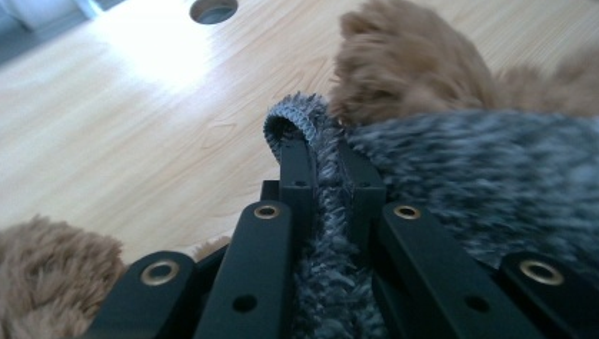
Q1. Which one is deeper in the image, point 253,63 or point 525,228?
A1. point 253,63

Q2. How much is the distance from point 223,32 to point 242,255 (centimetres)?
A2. 28.5

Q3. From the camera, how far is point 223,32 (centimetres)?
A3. 29.8

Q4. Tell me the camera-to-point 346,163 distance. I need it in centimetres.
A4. 9.8

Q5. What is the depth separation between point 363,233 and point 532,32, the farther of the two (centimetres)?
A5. 17.6

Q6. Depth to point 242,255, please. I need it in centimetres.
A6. 6.3

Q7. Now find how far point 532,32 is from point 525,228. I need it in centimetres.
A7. 26.5

